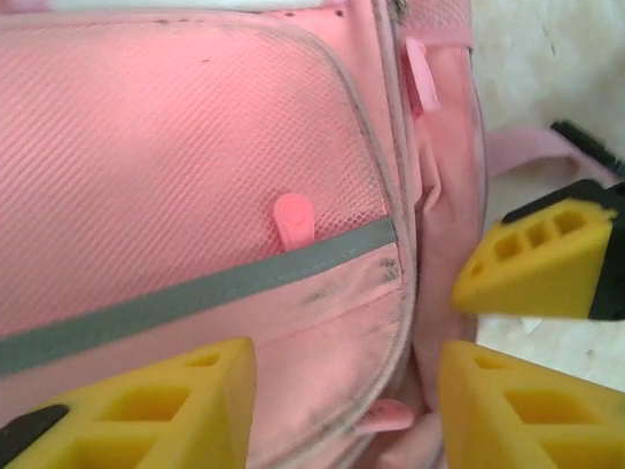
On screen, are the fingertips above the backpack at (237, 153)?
no
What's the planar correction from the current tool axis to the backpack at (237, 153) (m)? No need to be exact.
0.03 left and 0.02 up
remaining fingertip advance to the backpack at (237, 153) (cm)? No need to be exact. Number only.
7
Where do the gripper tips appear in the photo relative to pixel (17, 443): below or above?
above
